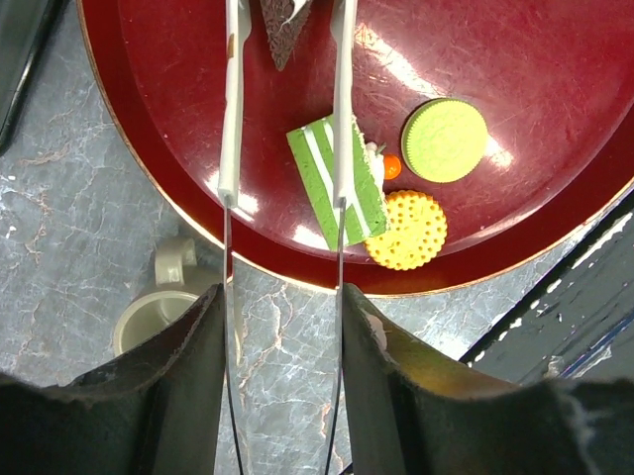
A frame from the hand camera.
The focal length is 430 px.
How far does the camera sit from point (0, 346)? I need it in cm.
Approximately 26.9 cm.
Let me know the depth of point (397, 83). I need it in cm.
Approximately 23.0 cm.
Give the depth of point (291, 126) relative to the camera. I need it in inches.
Approximately 9.2 in.
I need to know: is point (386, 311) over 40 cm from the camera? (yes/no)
No.
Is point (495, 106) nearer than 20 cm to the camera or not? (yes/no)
No.
